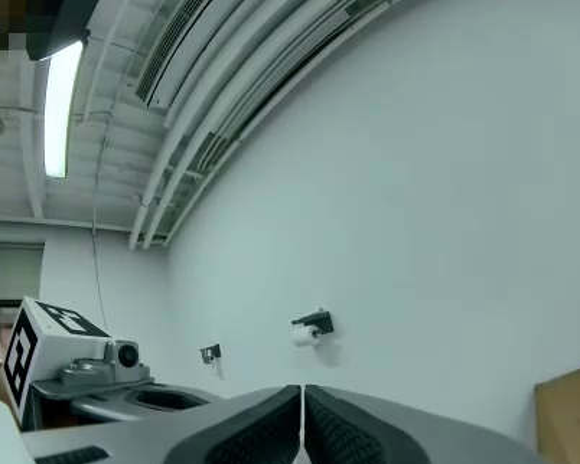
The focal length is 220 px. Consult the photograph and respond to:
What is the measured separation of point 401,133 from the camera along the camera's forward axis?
0.846 metres

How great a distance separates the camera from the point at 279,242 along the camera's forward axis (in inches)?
48.49

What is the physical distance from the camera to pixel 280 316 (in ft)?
3.684

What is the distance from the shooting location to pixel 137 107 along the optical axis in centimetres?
147.6

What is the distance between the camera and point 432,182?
28.60 inches

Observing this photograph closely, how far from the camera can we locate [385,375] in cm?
67.7

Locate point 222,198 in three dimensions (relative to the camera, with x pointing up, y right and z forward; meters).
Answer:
(0.291, -0.556, 1.810)

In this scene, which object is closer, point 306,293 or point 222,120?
point 306,293

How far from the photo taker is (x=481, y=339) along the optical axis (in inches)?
19.44

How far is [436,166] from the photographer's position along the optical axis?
72.4 centimetres

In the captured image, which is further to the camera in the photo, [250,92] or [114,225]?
[114,225]

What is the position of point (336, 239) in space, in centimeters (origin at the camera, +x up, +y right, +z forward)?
(-3.3, 21.1, 97.2)

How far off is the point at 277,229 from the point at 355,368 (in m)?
0.835

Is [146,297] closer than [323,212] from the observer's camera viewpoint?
No

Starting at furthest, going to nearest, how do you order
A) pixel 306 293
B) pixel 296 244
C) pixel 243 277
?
pixel 243 277
pixel 296 244
pixel 306 293

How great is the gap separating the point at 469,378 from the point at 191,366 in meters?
2.336

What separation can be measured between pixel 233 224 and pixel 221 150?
0.678 metres

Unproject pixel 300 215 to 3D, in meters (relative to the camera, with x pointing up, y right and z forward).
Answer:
(0.088, 0.056, 1.152)

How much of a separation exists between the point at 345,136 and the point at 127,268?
2.704 metres

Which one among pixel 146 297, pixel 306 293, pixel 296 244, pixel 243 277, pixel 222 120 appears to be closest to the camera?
pixel 306 293

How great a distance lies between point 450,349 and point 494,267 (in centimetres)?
31.1

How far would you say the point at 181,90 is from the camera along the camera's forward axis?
1292mm

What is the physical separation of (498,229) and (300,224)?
0.858m
